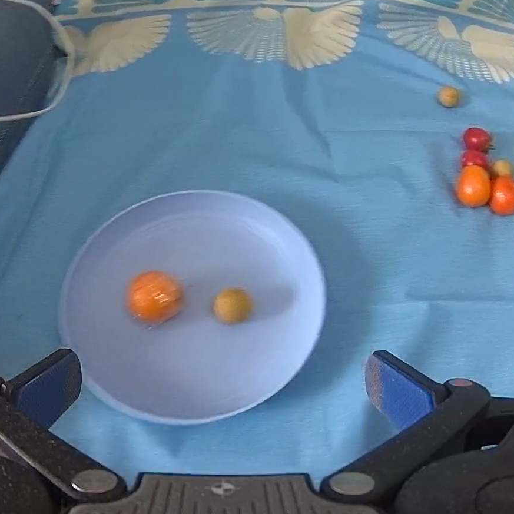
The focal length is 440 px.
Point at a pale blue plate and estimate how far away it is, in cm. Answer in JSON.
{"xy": [191, 368], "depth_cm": 30.5}
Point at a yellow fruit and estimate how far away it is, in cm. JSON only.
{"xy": [233, 305], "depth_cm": 31.4}
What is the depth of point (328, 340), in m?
0.312
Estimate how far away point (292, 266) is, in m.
0.339
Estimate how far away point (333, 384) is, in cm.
29.0
